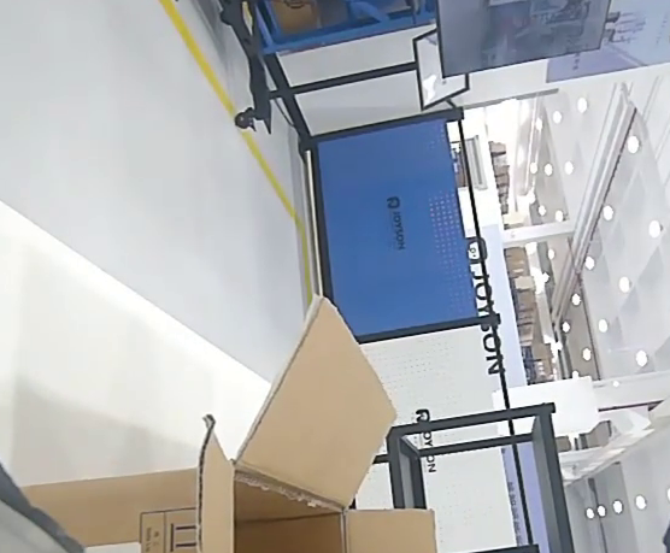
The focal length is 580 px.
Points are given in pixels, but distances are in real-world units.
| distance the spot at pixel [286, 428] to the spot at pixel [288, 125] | 12.4 feet. |
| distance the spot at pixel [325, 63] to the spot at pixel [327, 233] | 3.2 feet. |
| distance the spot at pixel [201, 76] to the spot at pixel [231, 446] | 7.5 feet. |
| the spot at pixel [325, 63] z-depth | 12.4 feet. |
